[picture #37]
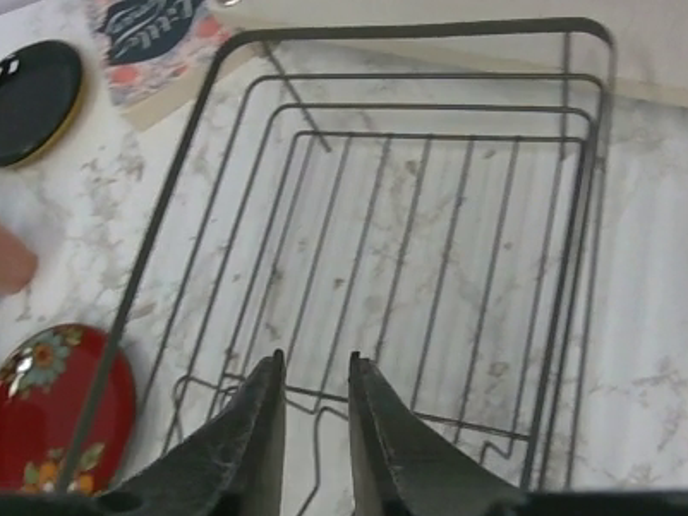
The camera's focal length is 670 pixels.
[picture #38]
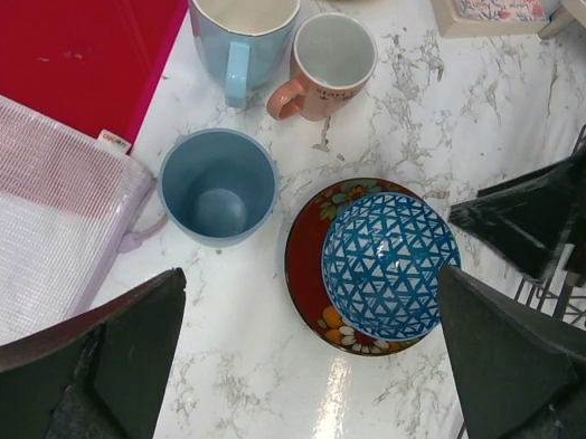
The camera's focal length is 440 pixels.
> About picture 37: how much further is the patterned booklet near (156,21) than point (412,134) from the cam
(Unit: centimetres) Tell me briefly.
12.4 centimetres, approximately.
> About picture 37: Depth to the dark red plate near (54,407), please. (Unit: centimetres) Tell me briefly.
51.5 centimetres, roughly.
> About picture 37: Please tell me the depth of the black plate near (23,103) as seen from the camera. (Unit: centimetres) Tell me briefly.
It's about 66.4 centimetres away.
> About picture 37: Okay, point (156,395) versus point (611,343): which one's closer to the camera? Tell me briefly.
The nearer one is point (611,343).
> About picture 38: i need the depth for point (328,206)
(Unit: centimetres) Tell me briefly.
That's 39.8 centimetres.
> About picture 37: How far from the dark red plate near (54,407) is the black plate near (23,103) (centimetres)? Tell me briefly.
~32.4 centimetres
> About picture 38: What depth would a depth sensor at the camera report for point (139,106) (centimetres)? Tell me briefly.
40.1 centimetres from the camera.
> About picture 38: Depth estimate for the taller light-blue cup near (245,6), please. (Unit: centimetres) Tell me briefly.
Depth: 35.0 centimetres.
